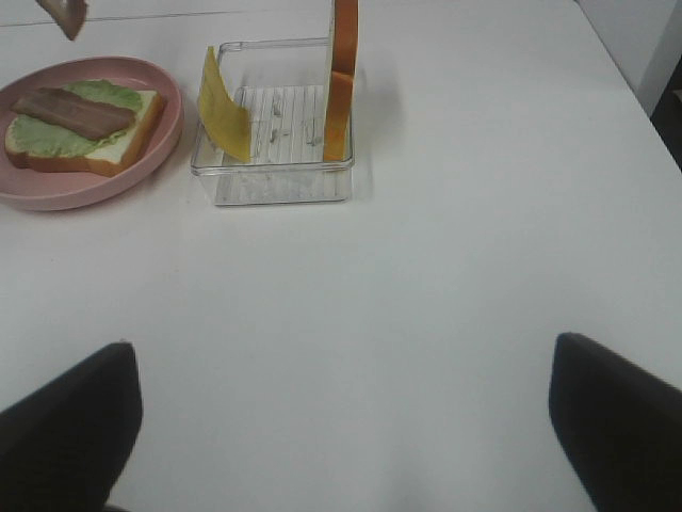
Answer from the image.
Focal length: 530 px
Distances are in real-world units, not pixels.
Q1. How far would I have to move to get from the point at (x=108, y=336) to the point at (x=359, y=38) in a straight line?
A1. My estimate is 426 millimeters.

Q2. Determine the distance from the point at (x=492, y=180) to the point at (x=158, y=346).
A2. Estimated: 303 millimeters.

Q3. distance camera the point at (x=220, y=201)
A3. Looks like 460 millimeters.

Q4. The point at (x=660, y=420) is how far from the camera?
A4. Approximately 85 millimeters.

